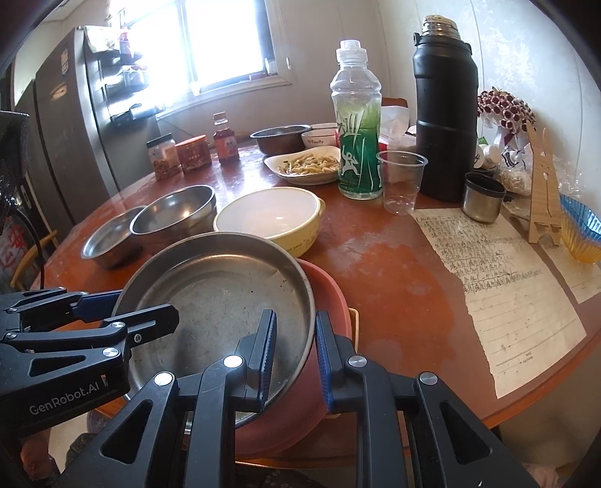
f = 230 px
- What depth does the camera see the steel plate at [225, 292] at? Tell me briefly.
- About 0.155 m from the camera.
- What distance is pixel [270, 209] from the camera at? Tell me briefly.
- Roughly 0.270 m from the viewpoint.
- How far are the spot at [330, 300] and the steel plate at [225, 292] from each other? Tell me briefly.
- Close to 0.073 m.
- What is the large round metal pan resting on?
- It is resting on a pinkish-red basin.
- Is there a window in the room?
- Yes, there is a bright window in the background.
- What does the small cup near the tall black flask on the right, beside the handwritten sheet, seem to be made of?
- It seems to be made of metal.
